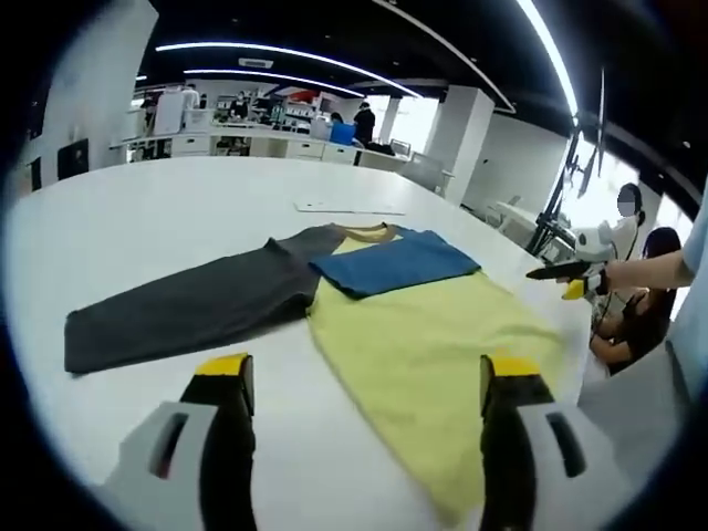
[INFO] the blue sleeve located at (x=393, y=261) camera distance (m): 0.364
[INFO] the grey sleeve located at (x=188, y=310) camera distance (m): 0.182
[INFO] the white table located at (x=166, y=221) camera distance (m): 0.299
